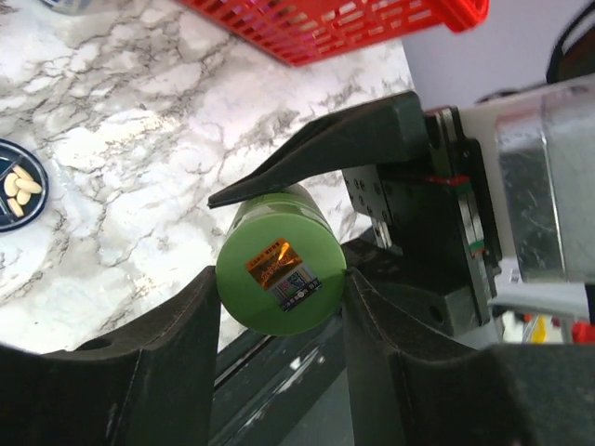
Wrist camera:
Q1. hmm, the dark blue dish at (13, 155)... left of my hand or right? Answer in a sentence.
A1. To bring the tool in line with the dark blue dish at (13, 155), nudge it left.

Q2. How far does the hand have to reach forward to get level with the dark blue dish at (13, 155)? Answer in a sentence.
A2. Measured along the approach axis, the fingertips are short of the dark blue dish at (13, 155) by 14.9 cm.

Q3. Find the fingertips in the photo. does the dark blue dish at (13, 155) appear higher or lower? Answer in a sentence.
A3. The dark blue dish at (13, 155) is higher in the photo.

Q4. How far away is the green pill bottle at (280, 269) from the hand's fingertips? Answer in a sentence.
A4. From the fingertips, the distance to the green pill bottle at (280, 269) comes to 1.7 cm.

